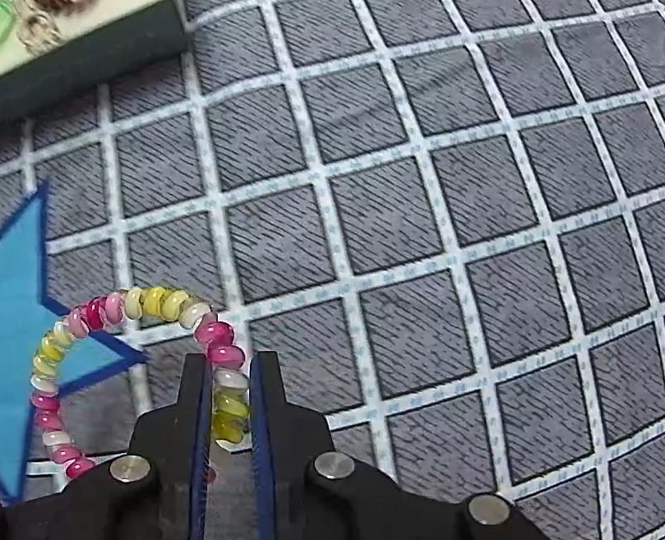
From the camera's point of view, is the point at column 75, row 473 or the grey checked mat at column 445, row 109 farther away? Format: JSON
Answer:
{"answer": "grey checked mat at column 445, row 109"}
What's the depth of the point at column 190, row 95 in this frame? Use centimeters. Format: JSON
Answer:
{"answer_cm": 19}
Looking at this photo, what's the depth of the point at column 159, row 134? Use centimeters. Format: JSON
Answer:
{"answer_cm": 18}
Estimate the distance from the camera to the point at column 613, row 67. Use centimeters. Format: JSON
Answer:
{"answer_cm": 19}
From where this photo was taken, how far away is the point at column 177, row 276? Use centimeters. Format: JSON
Answer:
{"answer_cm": 17}
From the point at column 190, row 95, how far is the grey checked mat at column 445, row 109? Use centimeters. Format: JSON
Answer:
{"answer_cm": 10}
